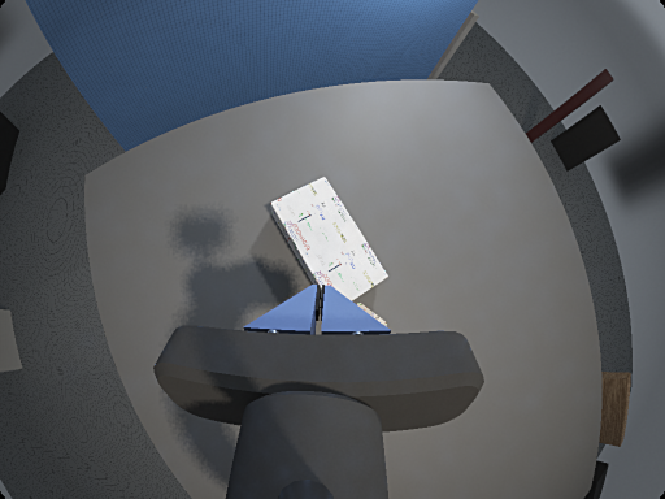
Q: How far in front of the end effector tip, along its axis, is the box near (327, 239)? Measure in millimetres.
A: 162
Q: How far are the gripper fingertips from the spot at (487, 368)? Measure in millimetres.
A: 396
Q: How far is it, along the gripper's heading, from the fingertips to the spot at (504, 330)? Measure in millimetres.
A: 145
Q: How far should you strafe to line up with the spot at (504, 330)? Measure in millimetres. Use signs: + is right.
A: 323
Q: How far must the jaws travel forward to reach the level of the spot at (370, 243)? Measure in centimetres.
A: 20.8
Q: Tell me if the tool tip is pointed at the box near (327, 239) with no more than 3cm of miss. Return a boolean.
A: false
